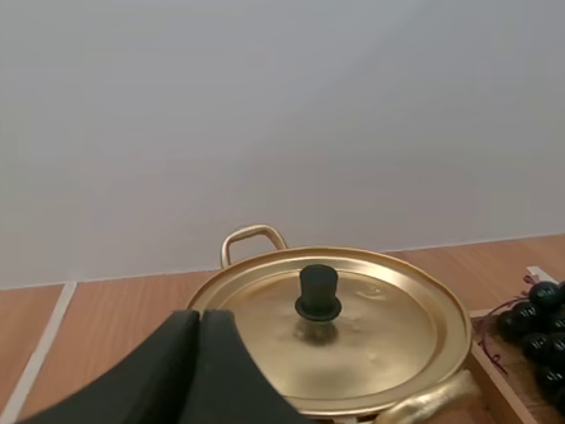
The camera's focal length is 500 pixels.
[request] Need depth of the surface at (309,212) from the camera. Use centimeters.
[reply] ~50.2 centimeters
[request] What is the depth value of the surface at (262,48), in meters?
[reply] ~0.430 meters
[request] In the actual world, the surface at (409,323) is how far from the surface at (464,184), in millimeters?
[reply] ~258 millimeters
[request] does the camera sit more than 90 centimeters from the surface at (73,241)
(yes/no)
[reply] no
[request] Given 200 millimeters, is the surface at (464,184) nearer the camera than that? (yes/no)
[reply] no
